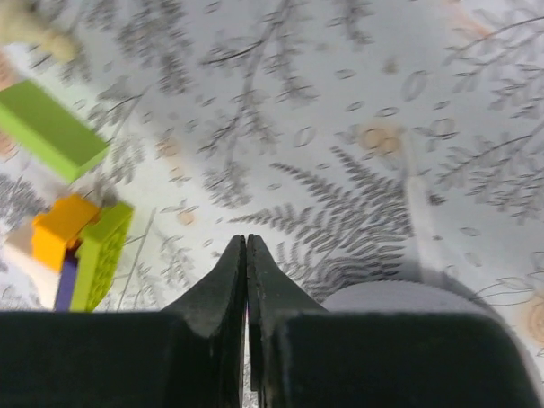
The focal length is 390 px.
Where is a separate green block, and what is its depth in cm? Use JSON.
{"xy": [25, 111], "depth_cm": 17.8}
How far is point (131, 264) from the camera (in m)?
0.25
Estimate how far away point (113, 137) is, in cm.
19.4
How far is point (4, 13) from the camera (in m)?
0.16
